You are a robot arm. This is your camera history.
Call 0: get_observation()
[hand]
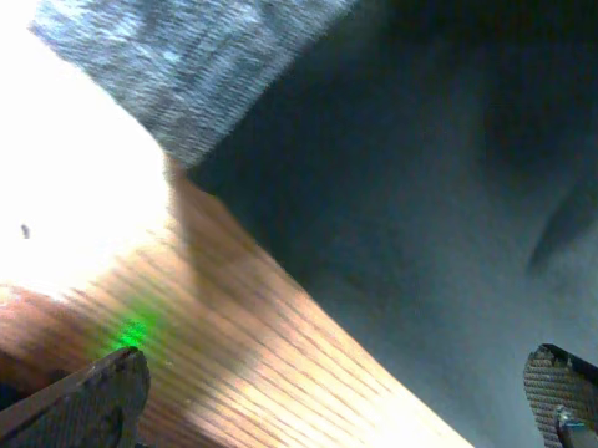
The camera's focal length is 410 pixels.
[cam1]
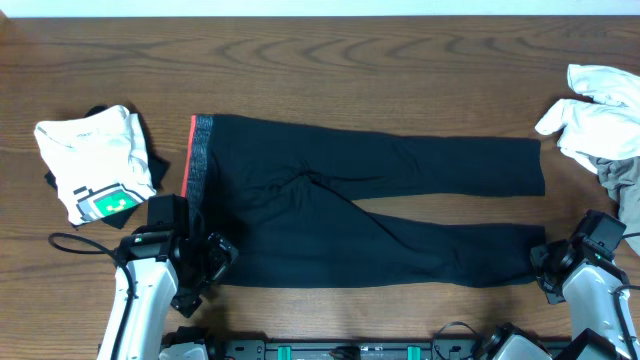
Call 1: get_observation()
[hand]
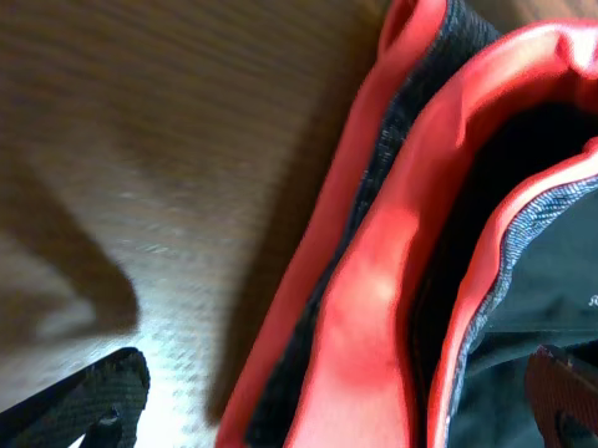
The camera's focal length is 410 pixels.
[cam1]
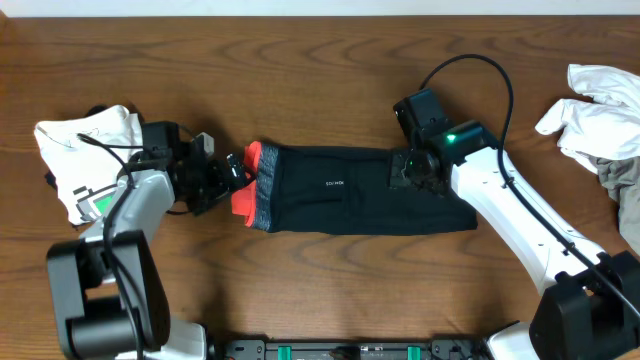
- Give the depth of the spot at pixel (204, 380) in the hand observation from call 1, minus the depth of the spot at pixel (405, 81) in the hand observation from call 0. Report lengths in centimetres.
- 2.8 centimeters
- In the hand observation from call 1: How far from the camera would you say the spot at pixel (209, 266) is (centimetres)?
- ~11.3 centimeters
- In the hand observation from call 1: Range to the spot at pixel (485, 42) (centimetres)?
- ~10.3 centimeters
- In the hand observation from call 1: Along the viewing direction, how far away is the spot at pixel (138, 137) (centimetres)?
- ~9.7 centimeters
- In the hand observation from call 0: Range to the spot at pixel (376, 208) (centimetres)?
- ~11.3 centimeters
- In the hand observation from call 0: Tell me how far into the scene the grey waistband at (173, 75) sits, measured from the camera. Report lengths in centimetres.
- ~9.5 centimeters
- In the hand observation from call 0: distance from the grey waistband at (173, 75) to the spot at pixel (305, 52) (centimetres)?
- ~3.0 centimeters
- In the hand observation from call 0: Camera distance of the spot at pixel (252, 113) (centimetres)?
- ~9.9 centimeters
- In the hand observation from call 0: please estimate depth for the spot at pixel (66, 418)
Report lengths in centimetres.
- ~7.3 centimeters
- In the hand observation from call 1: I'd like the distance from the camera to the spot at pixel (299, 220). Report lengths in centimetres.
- ~12.2 centimeters
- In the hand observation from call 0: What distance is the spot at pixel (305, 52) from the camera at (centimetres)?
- ~9.2 centimeters
